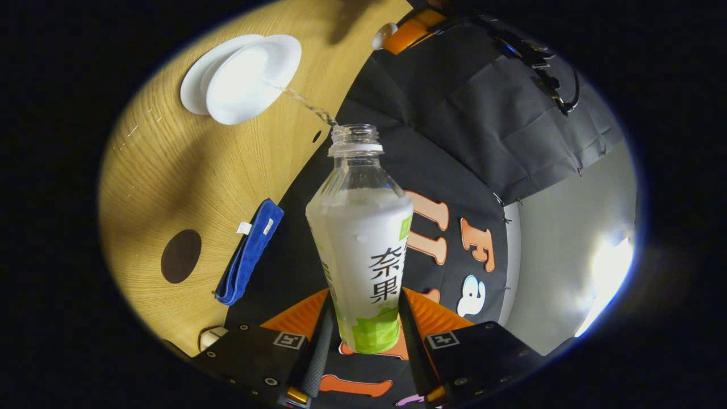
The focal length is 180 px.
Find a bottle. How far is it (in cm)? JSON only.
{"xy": [359, 209], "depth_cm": 7.1}
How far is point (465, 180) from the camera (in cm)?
95.2
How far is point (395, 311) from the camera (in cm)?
10.4
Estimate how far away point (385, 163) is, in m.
0.719
